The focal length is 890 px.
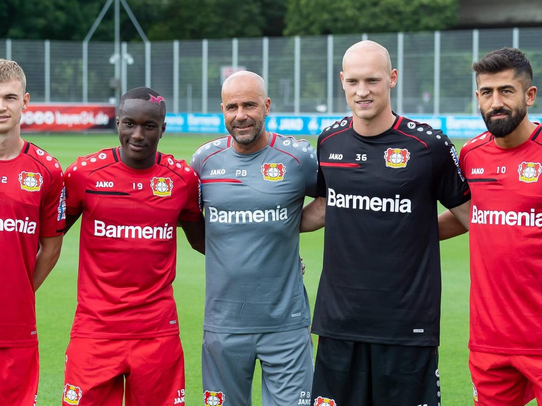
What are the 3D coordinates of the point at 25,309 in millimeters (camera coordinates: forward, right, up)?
(4353, -1214, -525)

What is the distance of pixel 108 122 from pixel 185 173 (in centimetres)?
3665

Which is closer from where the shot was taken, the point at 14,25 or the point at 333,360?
the point at 333,360

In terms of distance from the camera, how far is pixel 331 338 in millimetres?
4424

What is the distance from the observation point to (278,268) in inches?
187

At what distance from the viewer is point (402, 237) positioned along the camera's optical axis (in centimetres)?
432

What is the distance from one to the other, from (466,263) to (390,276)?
21.5 feet

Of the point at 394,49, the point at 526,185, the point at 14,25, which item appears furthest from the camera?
the point at 14,25

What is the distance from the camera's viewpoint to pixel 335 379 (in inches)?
173

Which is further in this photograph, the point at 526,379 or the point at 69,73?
the point at 69,73

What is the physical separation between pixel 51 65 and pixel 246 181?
38.1m

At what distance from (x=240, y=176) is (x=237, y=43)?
36.2m

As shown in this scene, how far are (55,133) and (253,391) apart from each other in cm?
3378

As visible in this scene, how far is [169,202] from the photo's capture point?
460 cm

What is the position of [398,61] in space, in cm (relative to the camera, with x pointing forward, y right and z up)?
(3710, 532, 593)

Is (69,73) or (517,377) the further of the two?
(69,73)

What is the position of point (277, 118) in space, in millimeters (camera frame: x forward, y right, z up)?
(37418, 292, 3560)

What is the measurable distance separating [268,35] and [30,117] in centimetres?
3174

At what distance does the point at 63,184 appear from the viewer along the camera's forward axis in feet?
14.9

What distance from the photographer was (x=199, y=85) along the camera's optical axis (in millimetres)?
40665

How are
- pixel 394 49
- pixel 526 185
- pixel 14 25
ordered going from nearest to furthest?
pixel 526 185 < pixel 394 49 < pixel 14 25

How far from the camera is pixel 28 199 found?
4.31m

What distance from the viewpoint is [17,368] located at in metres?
4.28
